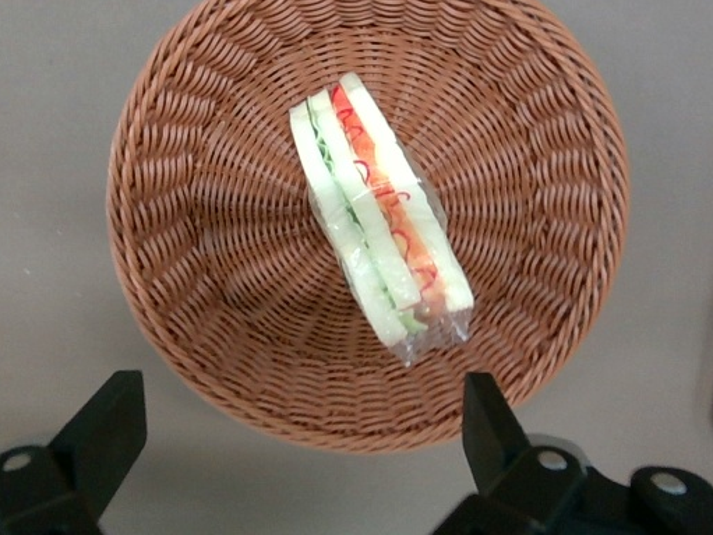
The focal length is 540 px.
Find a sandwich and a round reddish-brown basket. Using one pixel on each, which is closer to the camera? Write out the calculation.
Sandwich: at (380, 221), depth ≈ 25.3 cm
Round reddish-brown basket: at (177, 284), depth ≈ 33.1 cm
Comparison: 25.3 < 33.1
Closer: sandwich
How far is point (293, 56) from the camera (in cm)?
32.6
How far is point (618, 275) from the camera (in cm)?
37.0
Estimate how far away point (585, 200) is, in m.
0.312
